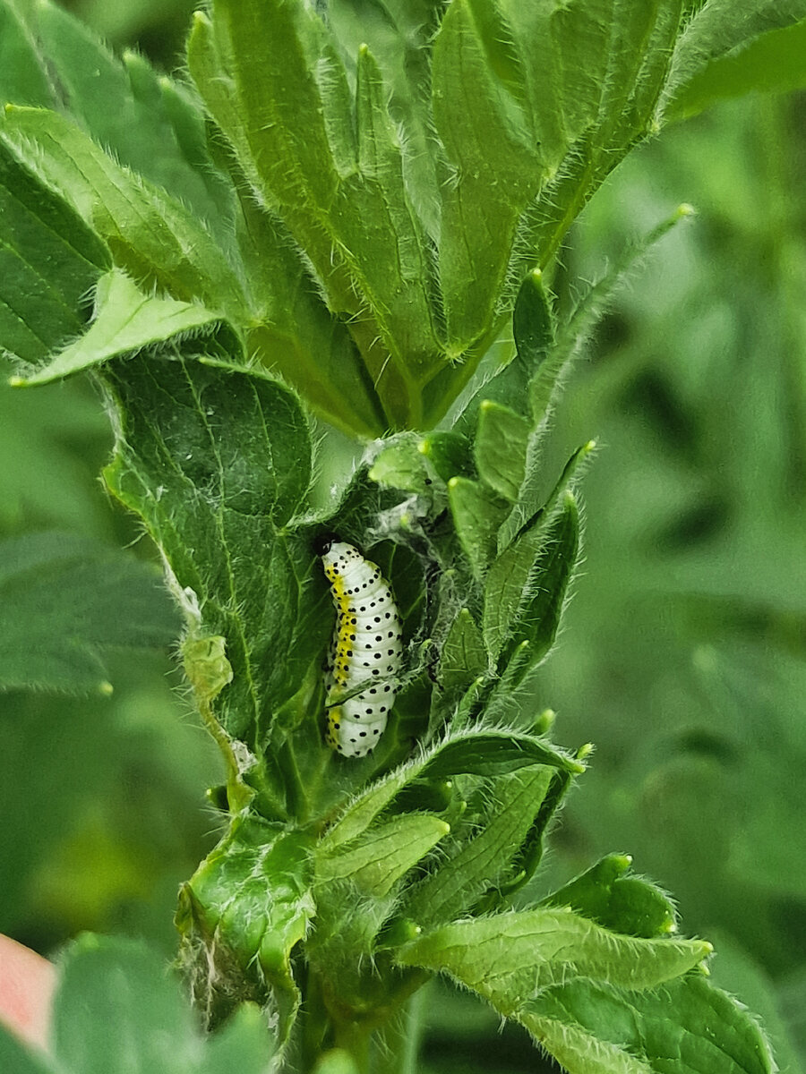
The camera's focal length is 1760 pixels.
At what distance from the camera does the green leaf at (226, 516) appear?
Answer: 141mm.
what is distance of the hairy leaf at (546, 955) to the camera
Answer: 137mm.
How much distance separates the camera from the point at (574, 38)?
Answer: 129mm.
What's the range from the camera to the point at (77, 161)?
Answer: 138mm.
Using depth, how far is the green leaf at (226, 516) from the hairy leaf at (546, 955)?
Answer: 43mm.
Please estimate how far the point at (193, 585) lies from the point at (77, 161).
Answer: 35mm.
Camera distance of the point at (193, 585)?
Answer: 139mm.
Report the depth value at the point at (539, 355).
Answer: 128mm.
